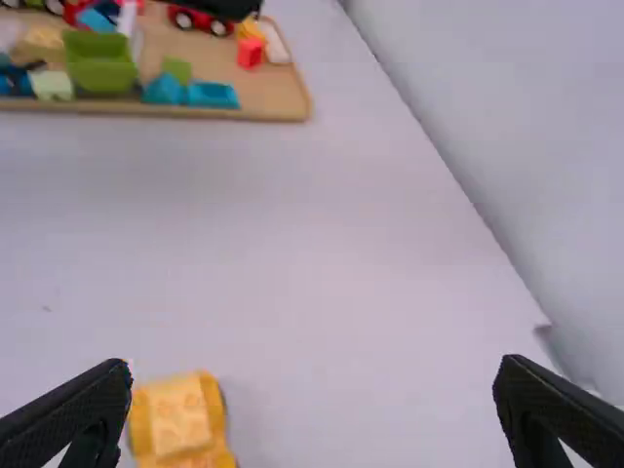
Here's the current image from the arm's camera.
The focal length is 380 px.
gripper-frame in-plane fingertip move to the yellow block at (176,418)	8.2 cm left; 12.1 cm down
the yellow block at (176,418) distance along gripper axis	8.5 cm
